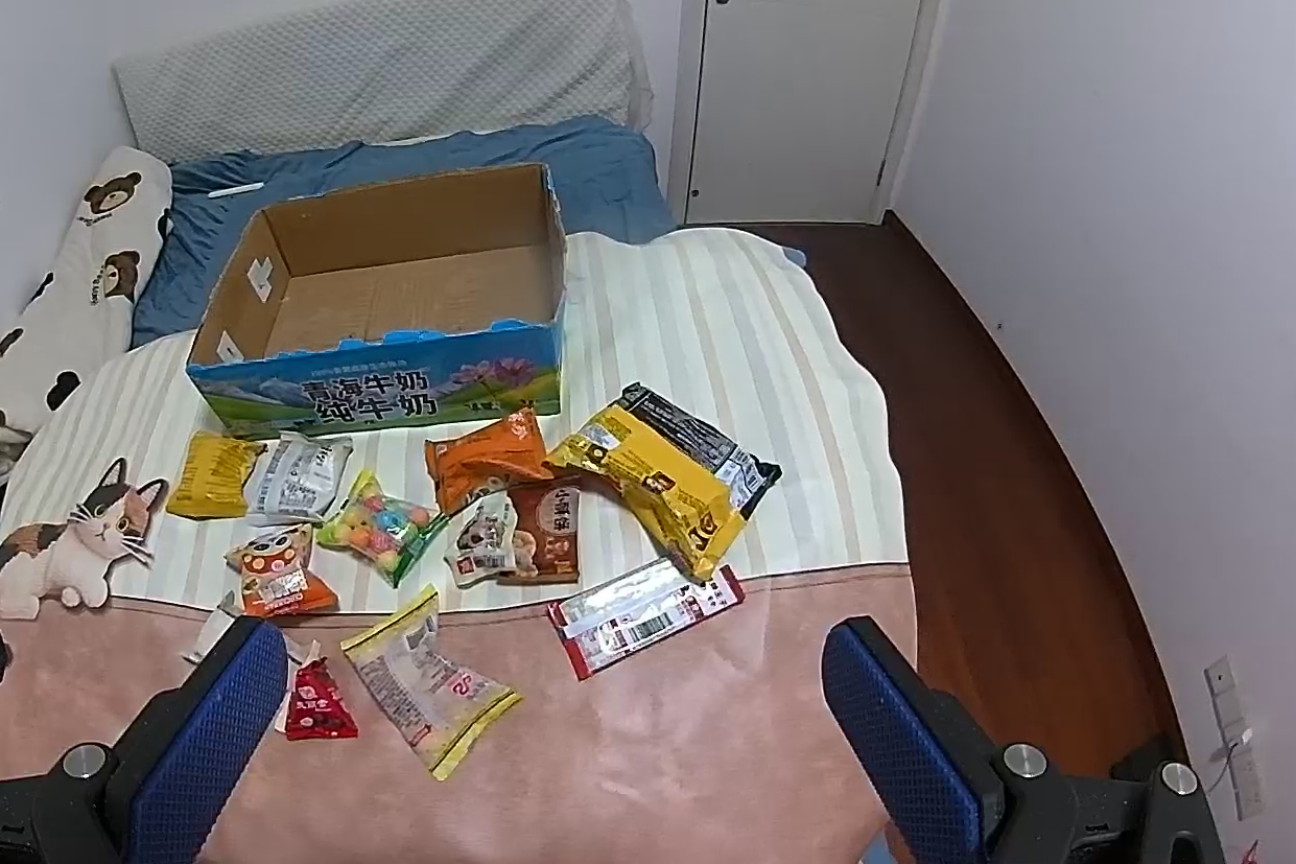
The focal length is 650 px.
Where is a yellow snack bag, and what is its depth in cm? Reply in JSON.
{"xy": [672, 492], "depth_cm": 47.7}
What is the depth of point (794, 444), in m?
0.527
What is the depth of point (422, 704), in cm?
42.1
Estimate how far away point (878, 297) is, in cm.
193.1
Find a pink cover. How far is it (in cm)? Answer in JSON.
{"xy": [677, 808], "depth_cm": 38.6}
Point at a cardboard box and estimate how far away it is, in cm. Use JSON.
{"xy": [404, 299], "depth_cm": 68.1}
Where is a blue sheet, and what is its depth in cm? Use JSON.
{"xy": [602, 167], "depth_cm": 148.8}
